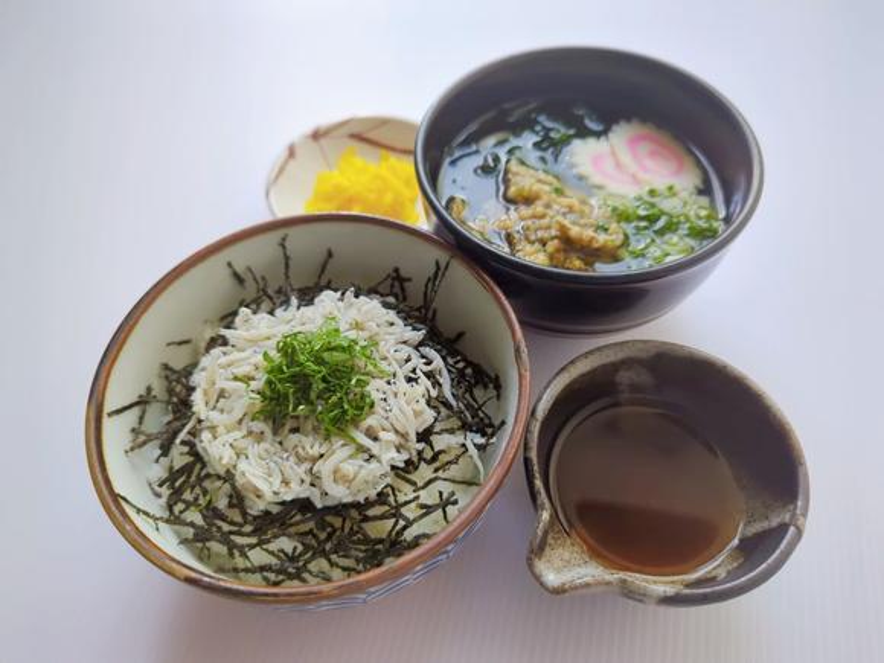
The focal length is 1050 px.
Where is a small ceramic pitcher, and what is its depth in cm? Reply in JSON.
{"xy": [732, 436], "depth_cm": 38.5}
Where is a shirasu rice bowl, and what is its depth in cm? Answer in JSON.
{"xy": [299, 459], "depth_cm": 35.8}
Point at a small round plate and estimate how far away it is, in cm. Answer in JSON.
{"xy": [326, 157], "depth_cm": 49.7}
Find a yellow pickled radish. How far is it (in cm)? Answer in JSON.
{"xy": [368, 188], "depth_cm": 45.0}
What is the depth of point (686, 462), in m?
0.387
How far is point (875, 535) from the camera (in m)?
0.383
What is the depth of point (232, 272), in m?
0.403
